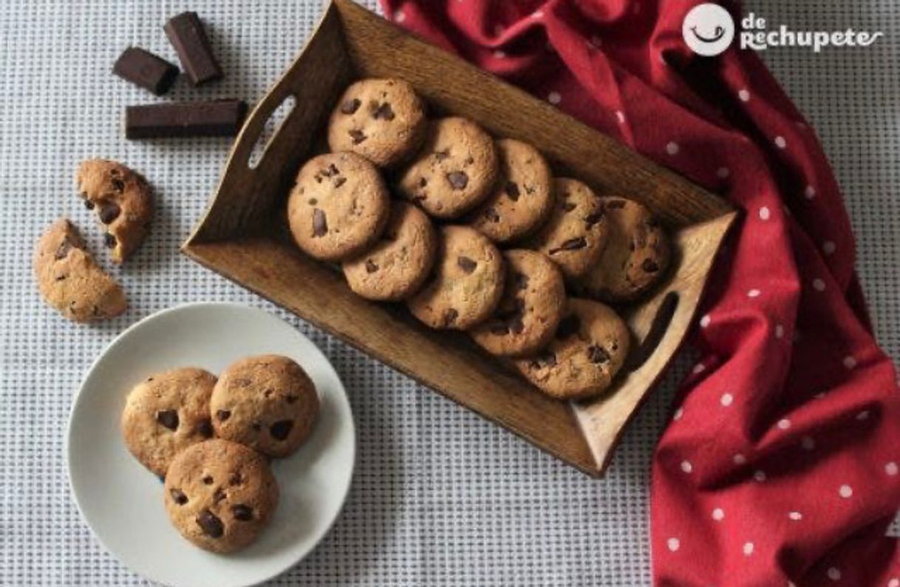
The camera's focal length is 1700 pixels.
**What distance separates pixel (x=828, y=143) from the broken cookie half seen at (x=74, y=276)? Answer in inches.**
17 inches

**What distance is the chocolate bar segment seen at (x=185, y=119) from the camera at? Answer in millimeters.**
966 millimeters

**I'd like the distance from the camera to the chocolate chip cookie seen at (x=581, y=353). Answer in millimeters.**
921 millimeters

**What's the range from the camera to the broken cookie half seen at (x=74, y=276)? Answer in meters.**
0.95 meters

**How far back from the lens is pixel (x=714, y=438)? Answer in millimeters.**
932 millimeters

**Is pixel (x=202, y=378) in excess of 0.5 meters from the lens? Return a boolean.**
true

